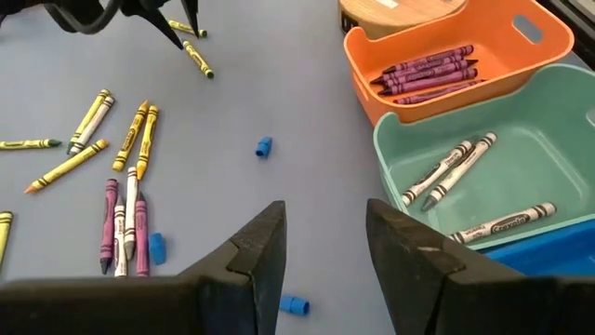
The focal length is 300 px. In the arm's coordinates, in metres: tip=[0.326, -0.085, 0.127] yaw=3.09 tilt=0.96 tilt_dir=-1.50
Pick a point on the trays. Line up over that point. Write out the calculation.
Trays: pixel (541, 173)
Spot straight below the gripper: (341, 292)
Error right in the image ≈ 0.158 m
Error up in the image ≈ 0.077 m
Image right, in the arm's axes = (cos(yaw), sin(yaw)) = (cos(3.09), sin(3.09)) = (-0.999, 0.052)
Image up, in the arm's axes = (-sin(yaw), cos(yaw)) = (-0.052, -0.999)
Move = error right · image right + error up · image up = 0.158 · (-0.999, 0.052) + 0.077 · (-0.052, -0.999) = (-0.162, -0.069) m
Target = tip + move = (0.326, -0.085) + (-0.162, -0.069) = (0.164, -0.154) m
Length of the move = √((-0.162)² + (-0.069)²) = 0.176 m
Already lined up (within 0.02 m)? 0.176 ≥ 0.02, so no
